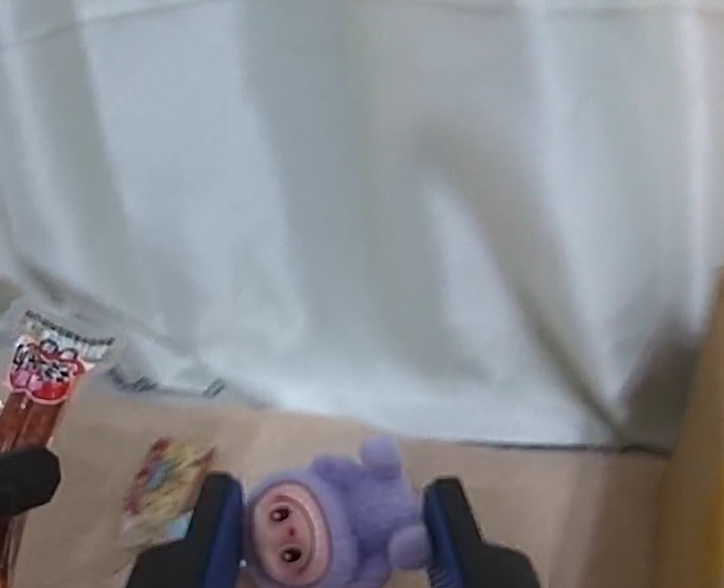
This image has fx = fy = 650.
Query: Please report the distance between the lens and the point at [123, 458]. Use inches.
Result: 17.2
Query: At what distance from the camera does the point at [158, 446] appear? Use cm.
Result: 39.7
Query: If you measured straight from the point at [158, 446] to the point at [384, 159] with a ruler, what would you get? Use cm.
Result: 23.1
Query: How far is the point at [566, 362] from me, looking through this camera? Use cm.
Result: 43.0
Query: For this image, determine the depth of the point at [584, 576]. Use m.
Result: 0.327
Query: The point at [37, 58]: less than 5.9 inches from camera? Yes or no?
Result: No
